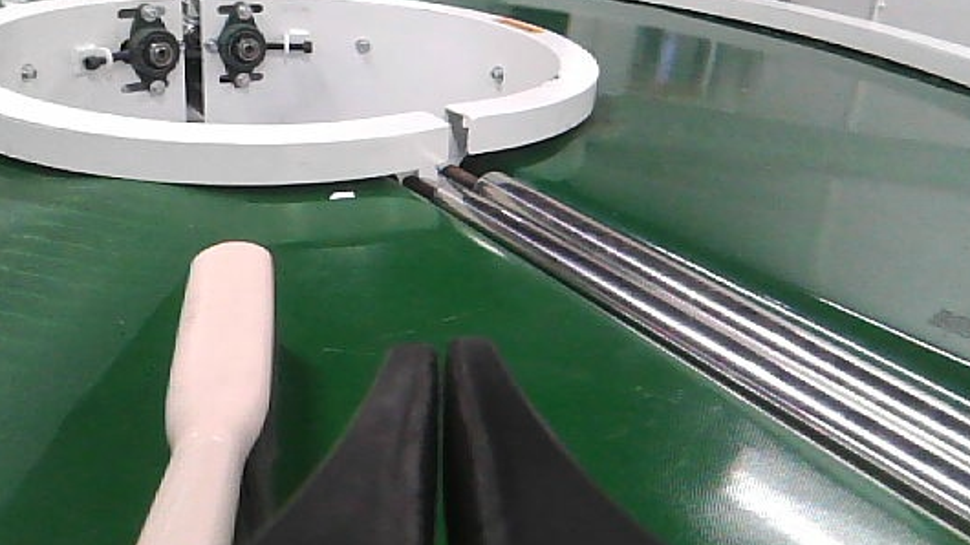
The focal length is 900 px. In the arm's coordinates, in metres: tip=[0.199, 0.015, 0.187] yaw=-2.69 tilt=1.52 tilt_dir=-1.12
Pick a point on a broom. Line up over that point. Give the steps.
Broom: at (215, 357)
Going straight down, the gripper lands: below the picture
Gap right in the picture ≈ -0.073 m
Gap up in the picture ≈ 0.195 m
Picture right, in the arm's axes = (cos(yaw), sin(yaw)) = (cos(-2.69), sin(-2.69)) = (-0.900, -0.436)
Picture up, in the arm's axes = (-sin(yaw), cos(yaw)) = (0.436, -0.900)
Move = gap right × picture right + gap up × picture up = -0.073 × (-0.900, -0.436) + 0.195 × (0.436, -0.900) = (0.151, -0.144) m
Target = tip + move = (0.199, 0.015) + (0.151, -0.144) = (0.350, -0.129) m
Length of the move = √(0.151² + (-0.144)²) = 0.209 m
Lined up to begin with (within 0.02 m)? 0.209 ≥ 0.02, so no
